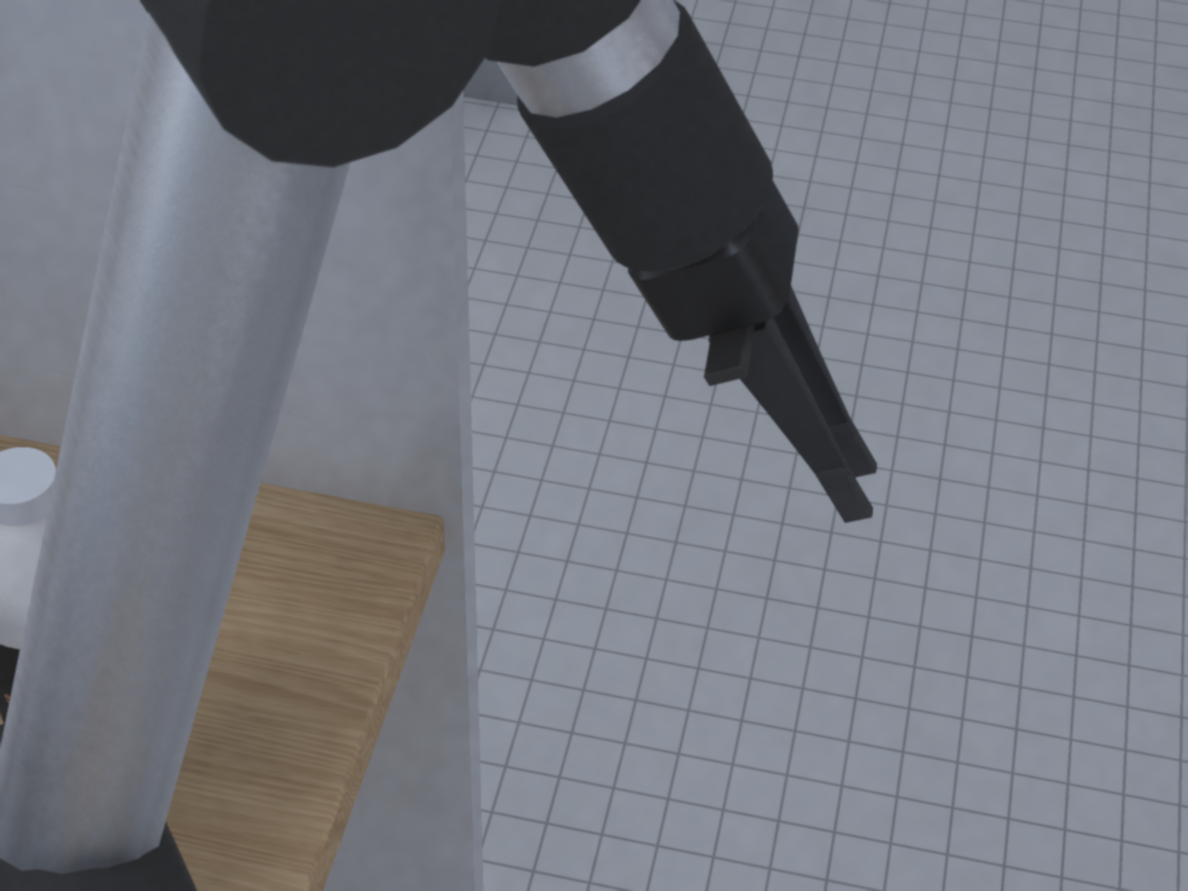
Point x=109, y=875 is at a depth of 68.2 cm.
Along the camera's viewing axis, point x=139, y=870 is 68.9 cm out.
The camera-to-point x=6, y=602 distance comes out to 79.0 cm.
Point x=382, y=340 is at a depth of 91.5 cm.
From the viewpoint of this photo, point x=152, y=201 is 52.9 cm away.
